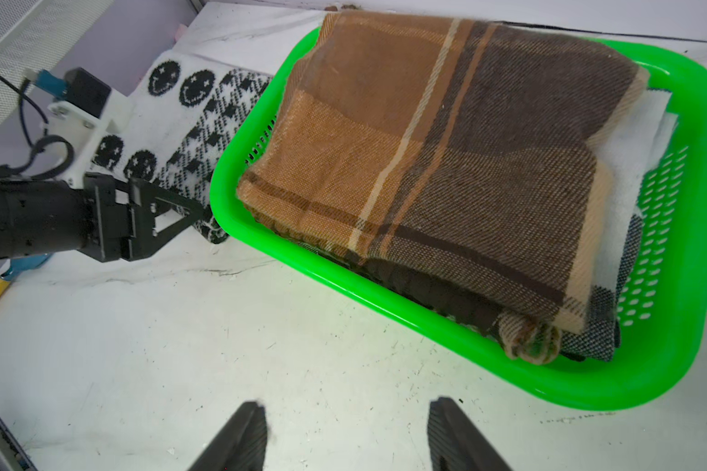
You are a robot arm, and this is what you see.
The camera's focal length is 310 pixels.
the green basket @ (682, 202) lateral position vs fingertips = 221 mm to the right.
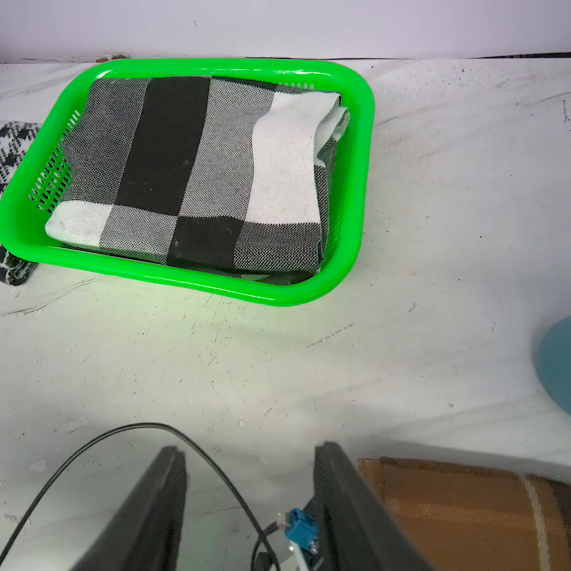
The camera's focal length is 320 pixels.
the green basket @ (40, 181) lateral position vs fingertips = 246 mm to the left.
